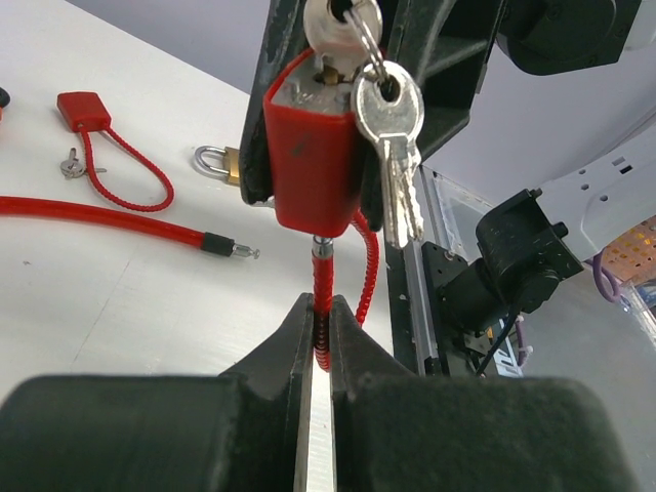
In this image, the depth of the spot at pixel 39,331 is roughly 24 centimeters.
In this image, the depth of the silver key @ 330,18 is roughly 7 centimeters.
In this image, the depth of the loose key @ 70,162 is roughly 32 centimeters.
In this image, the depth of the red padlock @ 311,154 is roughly 7 centimeters.
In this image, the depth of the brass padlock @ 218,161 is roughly 42 centimeters.
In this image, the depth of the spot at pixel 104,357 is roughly 25 centimeters.
